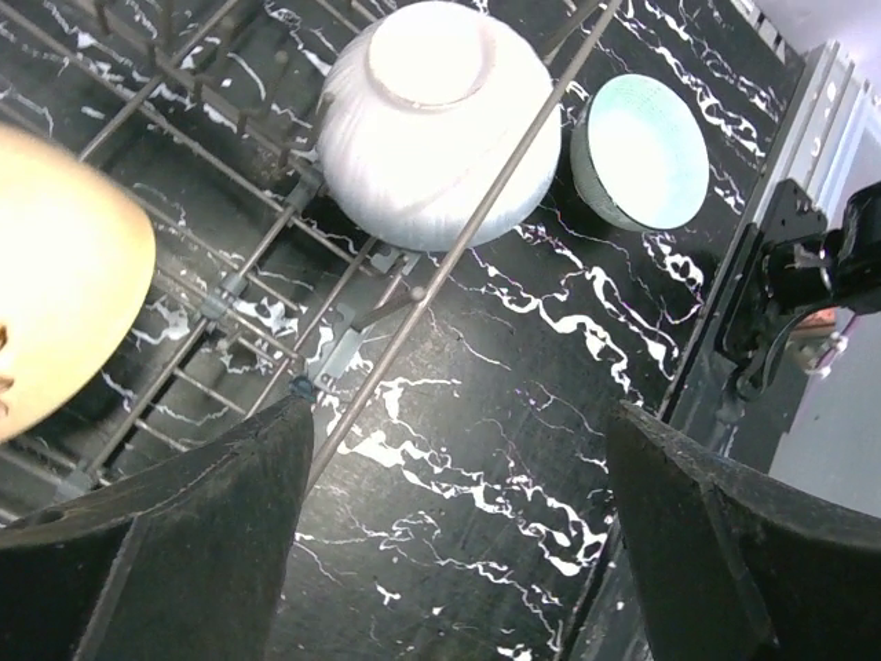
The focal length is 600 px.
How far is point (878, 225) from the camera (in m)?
0.424
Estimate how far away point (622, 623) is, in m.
0.427
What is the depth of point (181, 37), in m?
0.333
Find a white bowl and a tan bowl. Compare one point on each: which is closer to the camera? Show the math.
White bowl: at (636, 143), depth: about 44.2 cm
Tan bowl: at (24, 241), depth: about 17.3 cm
Compare the depths: 17.3 < 44.2
Closer to the camera: tan bowl
